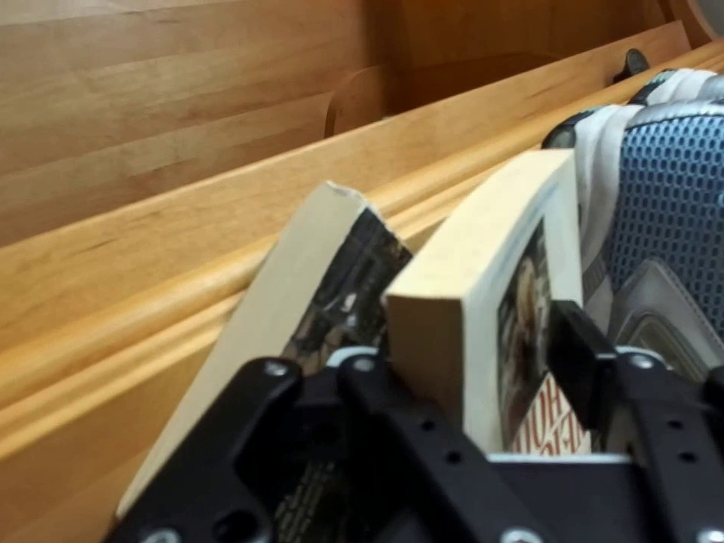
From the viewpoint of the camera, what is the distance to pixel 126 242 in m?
0.187

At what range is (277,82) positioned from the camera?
2.112ft

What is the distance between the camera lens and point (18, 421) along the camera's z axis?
130mm

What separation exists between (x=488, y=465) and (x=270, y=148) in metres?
0.606

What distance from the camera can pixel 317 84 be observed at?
2.230ft

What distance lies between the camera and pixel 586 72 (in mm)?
382

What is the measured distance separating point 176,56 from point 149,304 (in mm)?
482

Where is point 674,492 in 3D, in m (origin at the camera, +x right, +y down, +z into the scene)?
(0.044, 0.032, 0.077)

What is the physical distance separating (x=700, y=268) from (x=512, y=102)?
0.156 m

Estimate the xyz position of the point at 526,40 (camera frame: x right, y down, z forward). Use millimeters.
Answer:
(181, -254, 602)

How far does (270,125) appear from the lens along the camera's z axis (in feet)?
2.122

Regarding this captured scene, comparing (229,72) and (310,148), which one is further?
(229,72)

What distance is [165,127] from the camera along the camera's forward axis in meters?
0.567

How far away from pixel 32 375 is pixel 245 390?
0.194 feet

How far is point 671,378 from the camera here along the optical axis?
123 millimetres

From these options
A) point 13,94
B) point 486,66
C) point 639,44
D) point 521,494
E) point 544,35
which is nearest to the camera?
point 521,494

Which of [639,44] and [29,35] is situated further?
[29,35]
